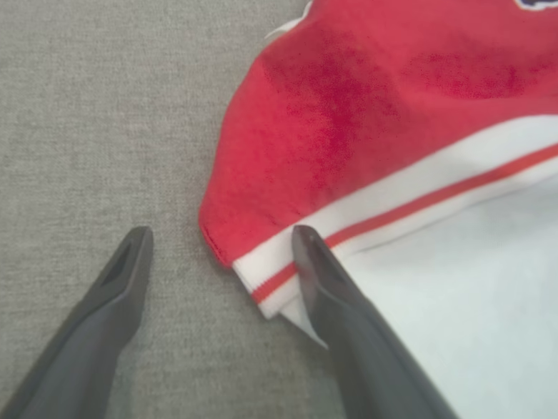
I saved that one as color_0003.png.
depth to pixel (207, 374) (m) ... 0.091
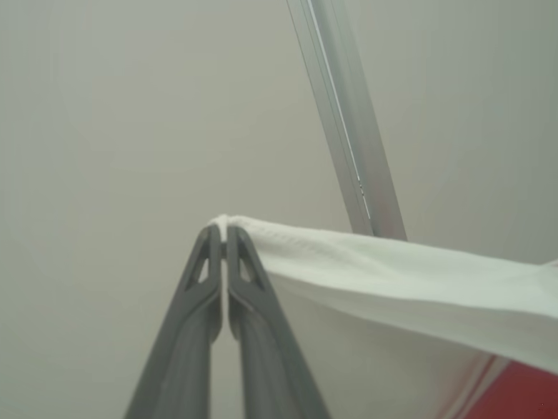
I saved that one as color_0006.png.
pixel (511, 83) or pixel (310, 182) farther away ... pixel (511, 83)
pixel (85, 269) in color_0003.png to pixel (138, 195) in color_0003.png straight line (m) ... 0.028
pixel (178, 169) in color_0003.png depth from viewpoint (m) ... 0.118
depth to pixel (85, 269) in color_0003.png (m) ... 0.094
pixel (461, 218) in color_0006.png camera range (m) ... 0.522
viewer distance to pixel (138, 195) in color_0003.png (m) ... 0.109
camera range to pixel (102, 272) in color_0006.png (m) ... 0.386
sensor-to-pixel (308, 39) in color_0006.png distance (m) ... 0.406
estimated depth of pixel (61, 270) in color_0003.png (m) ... 0.092
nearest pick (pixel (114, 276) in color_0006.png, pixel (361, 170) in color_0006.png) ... pixel (114, 276) in color_0006.png
